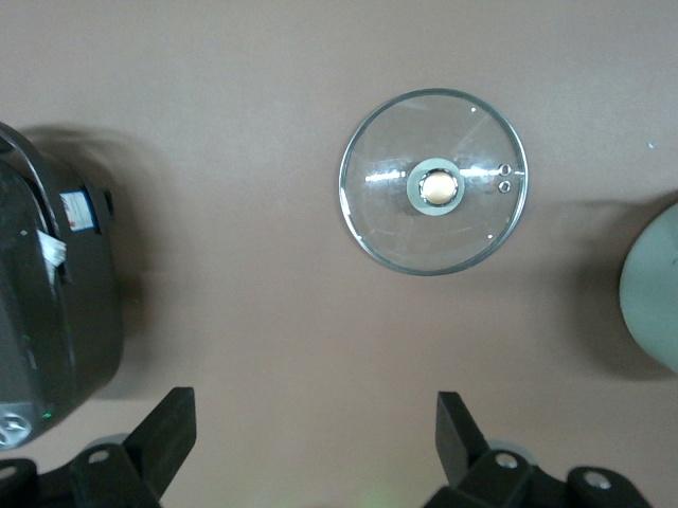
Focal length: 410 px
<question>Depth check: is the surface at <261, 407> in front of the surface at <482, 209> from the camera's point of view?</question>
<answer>no</answer>
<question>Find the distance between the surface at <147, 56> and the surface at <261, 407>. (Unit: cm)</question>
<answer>51.6 cm</answer>
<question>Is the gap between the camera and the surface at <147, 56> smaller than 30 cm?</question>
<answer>no</answer>
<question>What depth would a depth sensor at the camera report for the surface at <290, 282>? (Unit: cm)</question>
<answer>57.9 cm</answer>
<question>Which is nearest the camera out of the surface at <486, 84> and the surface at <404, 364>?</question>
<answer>the surface at <486, 84></answer>
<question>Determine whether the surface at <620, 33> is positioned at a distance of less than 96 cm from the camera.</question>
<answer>yes</answer>
